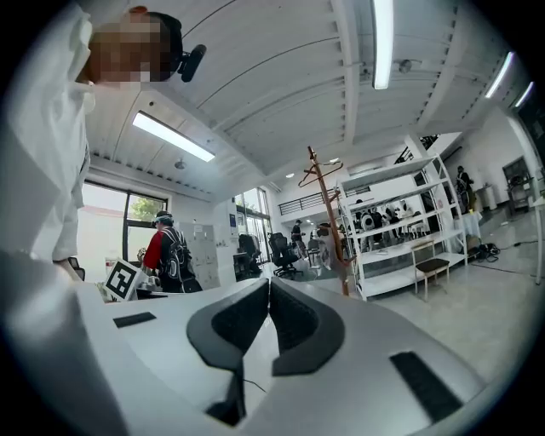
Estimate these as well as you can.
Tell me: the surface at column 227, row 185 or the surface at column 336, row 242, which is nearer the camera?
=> the surface at column 336, row 242
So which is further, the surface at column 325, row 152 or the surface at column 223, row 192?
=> the surface at column 223, row 192
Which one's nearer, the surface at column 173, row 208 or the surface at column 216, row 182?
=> the surface at column 173, row 208
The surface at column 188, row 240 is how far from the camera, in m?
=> 2.4 m
